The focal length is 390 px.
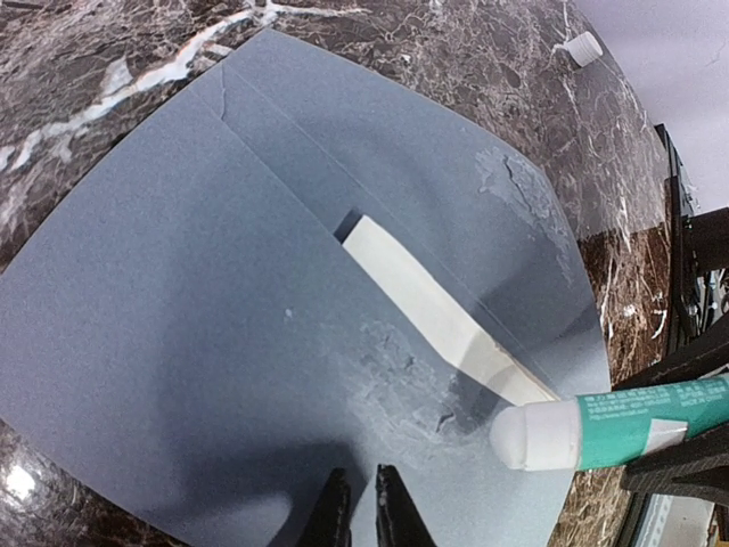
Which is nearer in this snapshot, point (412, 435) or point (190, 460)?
point (190, 460)

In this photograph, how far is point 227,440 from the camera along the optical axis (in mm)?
83

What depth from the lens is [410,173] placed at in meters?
0.127

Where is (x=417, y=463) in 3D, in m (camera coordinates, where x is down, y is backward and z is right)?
(0.057, -0.108, 0.019)

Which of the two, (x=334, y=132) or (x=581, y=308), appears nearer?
(x=334, y=132)

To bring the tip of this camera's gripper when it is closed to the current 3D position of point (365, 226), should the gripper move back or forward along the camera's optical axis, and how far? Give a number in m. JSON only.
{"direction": "forward", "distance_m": 0.021}

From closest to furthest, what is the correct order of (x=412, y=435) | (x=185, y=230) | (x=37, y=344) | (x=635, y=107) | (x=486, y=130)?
(x=37, y=344) < (x=185, y=230) < (x=412, y=435) < (x=486, y=130) < (x=635, y=107)

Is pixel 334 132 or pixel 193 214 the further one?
pixel 334 132

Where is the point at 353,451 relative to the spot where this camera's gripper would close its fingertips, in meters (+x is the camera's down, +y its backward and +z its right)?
(-0.006, -0.006, -0.003)

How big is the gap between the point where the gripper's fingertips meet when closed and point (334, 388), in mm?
27

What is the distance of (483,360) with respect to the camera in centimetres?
12.7

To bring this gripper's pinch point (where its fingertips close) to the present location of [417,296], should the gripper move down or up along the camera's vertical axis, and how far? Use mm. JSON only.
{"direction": "up", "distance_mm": 47}

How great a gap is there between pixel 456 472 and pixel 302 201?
97mm

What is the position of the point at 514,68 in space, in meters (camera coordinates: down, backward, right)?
(-0.116, -0.187, 0.090)

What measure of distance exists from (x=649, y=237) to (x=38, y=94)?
378 mm

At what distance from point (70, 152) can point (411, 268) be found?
0.102 metres

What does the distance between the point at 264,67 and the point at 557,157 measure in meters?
0.162

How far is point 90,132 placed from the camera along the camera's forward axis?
8.0 centimetres

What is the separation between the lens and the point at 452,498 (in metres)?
0.111

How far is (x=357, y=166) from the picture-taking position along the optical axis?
117mm

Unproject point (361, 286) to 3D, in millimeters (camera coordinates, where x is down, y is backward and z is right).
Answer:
(3, -109, 2)

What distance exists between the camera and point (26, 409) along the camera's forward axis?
0.061 meters

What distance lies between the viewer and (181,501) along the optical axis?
0.075m

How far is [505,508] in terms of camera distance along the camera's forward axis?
0.401 feet

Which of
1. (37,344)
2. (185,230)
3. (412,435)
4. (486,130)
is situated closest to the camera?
(37,344)
